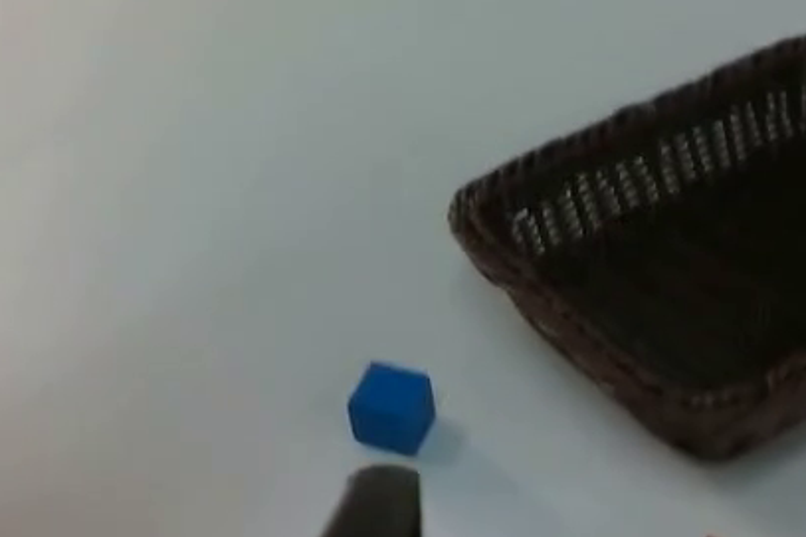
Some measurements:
How wide is the small blue block from the gripper's point of view? Reply in plain English. Answer: Looks like 1.7 inches.
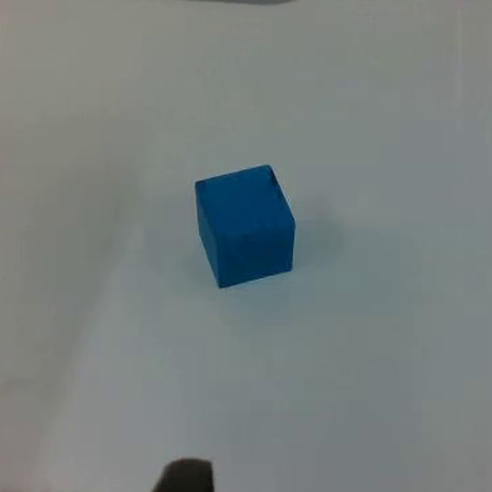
How wide is the large blue cube from the gripper's point of view? Reply in plain English. Answer: Looks like 2.4 inches.
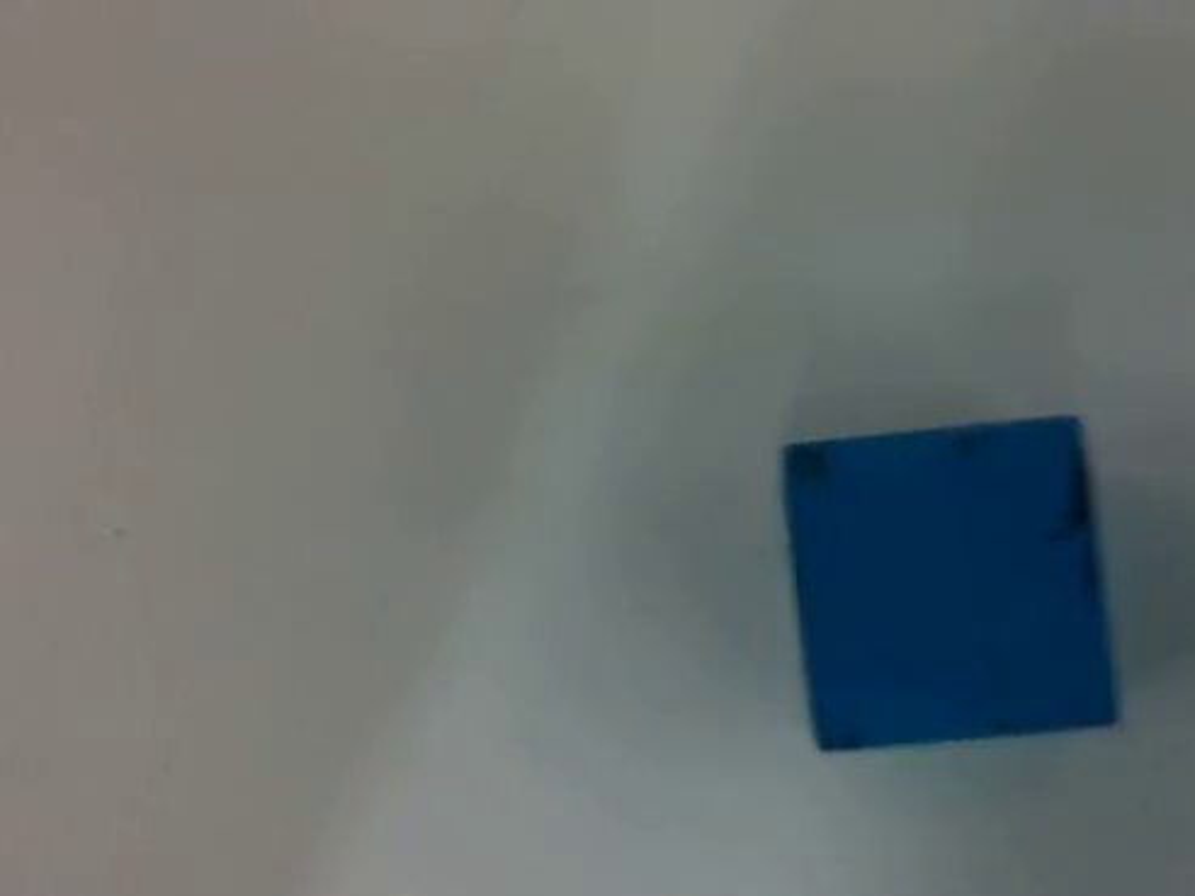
How wide is the blue block from the gripper's point of view? Reply in plain English. Answer: Looks like 1.9 inches.
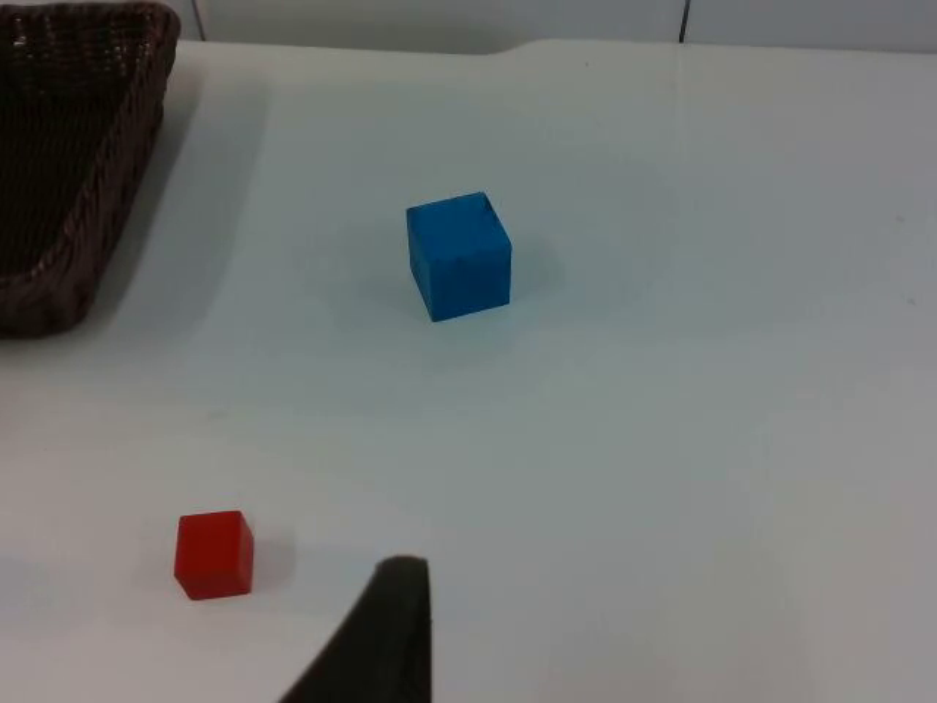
How wide is the small red cube from the gripper's point of view? Reply in plain English. Answer: Looks like 1.4 inches.
